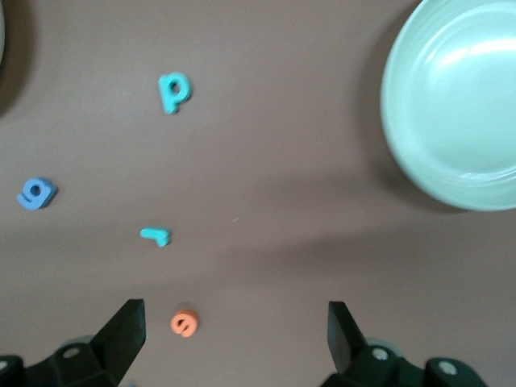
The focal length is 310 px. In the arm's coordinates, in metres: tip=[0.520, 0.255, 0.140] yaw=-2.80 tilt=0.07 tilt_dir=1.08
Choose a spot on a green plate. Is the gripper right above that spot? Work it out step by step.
Green plate: pixel (448, 86)
Spot straight below the gripper: (255, 232)
Offset right in the image ~ 0.170 m
Offset up in the image ~ 0.133 m
Image right, in the arm's axes = (cos(yaw), sin(yaw)) = (cos(-2.80), sin(-2.80)) = (-0.942, -0.335)
Image up, in the arm's axes = (-sin(yaw), cos(yaw)) = (0.335, -0.942)
Move = offset right * image right + offset up * image up = 0.170 * (-0.942, -0.335) + 0.133 * (0.335, -0.942) = (-0.116, -0.182) m
New position = tip + move = (0.520, 0.255) + (-0.116, -0.182) = (0.404, 0.073) m
Length of the move = sqrt((-0.116)**2 + (-0.182)**2) = 0.216 m
Lined up (within 0.02 m)? 0.216 >= 0.02, so no
